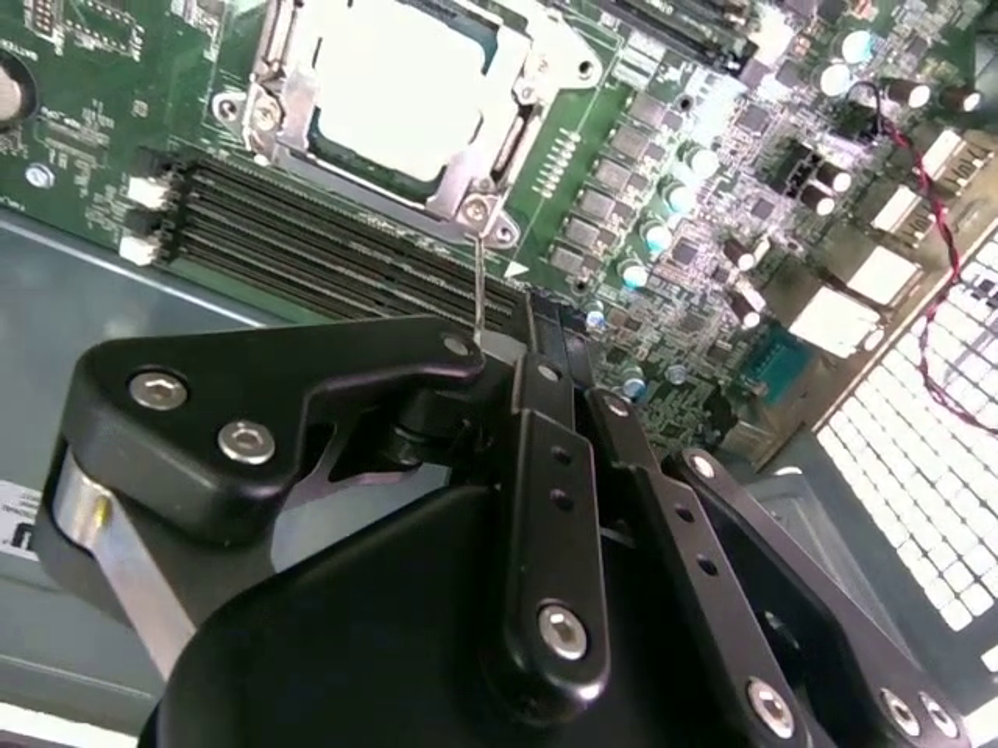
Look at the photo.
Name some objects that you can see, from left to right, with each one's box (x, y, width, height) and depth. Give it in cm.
1. green motherboard: [0, 0, 984, 447]; 19.5 cm
2. black memory slot: [168, 159, 354, 170]; 20.8 cm
3. small cylindrical capacitor: [583, 299, 24, 33]; 21.4 cm
4. small cylindrical capacitor: [618, 259, 32, 31]; 20.5 cm
5. small cylindrical capacitor: [619, 365, 28, 35]; 22.7 cm
6. small cylindrical capacitor: [641, 220, 33, 40]; 19.9 cm
7. small cylindrical capacitor: [661, 182, 36, 33]; 19.2 cm
8. small cylindrical capacitor: [664, 363, 25, 23]; 23.2 cm
9. small cylindrical capacitor: [685, 146, 35, 35]; 18.7 cm
10. small cylindrical capacitor: [722, 237, 34, 34]; 20.1 cm
11. small cylindrical capacitor: [728, 284, 38, 46]; 21.4 cm
12. small cylindrical capacitor: [798, 184, 38, 33]; 19.0 cm
13. small cylindrical capacitor: [814, 161, 39, 32]; 18.7 cm
14. small cylindrical capacitor: [816, 62, 39, 36]; 17.5 cm
15. small cylindrical capacitor: [839, 30, 36, 35]; 17.1 cm
16. small cylindrical capacitor: [883, 78, 48, 31]; 17.7 cm
17. small cylindrical capacitor: [939, 86, 43, 28]; 17.7 cm

